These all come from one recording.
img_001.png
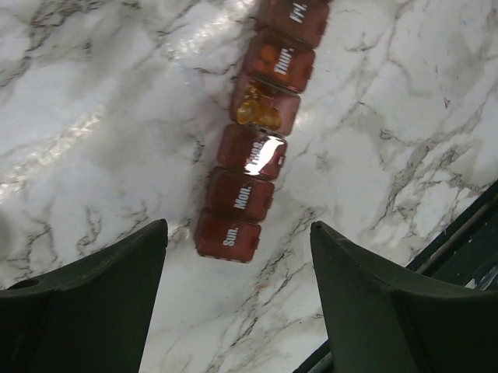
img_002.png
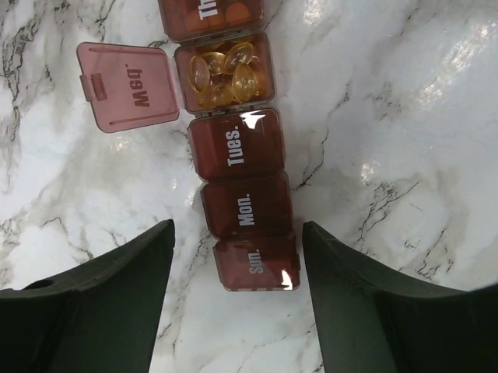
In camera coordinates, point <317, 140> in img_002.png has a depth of 6 inches.
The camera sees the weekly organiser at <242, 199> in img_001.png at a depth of 7 inches.
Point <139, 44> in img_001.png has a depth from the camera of 7 inches.
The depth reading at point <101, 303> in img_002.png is 3 inches.
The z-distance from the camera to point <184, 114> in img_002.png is 6 inches.
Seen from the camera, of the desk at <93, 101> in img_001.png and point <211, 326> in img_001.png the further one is point <211, 326> in img_001.png.
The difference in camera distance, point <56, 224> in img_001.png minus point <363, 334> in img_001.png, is 4 inches.
